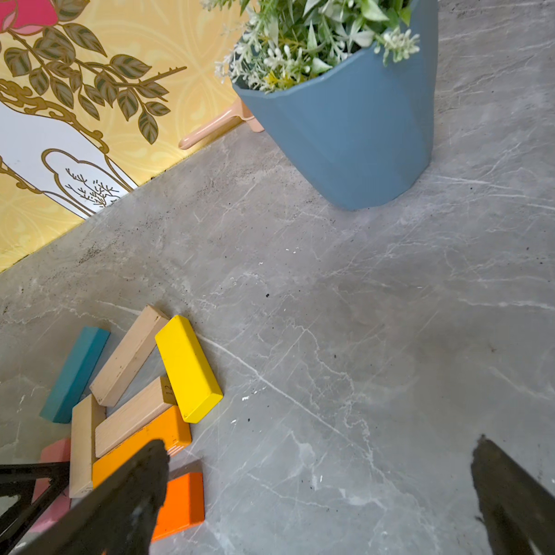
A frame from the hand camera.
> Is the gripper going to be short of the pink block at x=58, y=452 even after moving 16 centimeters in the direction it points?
No.
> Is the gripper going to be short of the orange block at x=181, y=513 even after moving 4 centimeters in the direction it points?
Yes.
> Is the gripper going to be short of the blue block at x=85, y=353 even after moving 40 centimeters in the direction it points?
No.
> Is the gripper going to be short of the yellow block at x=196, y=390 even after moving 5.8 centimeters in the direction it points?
Yes.
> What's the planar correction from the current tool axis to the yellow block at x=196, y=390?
The gripper should go 9.4 centimeters left and 9.8 centimeters down.
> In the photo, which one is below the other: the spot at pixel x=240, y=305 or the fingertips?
The fingertips appear below the spot at pixel x=240, y=305 in the photo.
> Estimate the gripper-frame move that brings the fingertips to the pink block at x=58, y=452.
Using the gripper's own axes, the move from the fingertips to the pink block at x=58, y=452 is 23.6 centimeters left, 17.2 centimeters down and 12.6 centimeters forward.
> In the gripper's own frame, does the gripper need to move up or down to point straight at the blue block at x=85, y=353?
In the gripper frame, pointing straight at the blue block at x=85, y=353 requires the gripper to move down.
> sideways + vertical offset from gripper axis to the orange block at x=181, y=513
The sideways and vertical offset from the gripper's axis to the orange block at x=181, y=513 is 9.1 centimeters left and 13.9 centimeters down.
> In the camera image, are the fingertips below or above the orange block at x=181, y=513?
In the camera image, the fingertips are above the orange block at x=181, y=513.
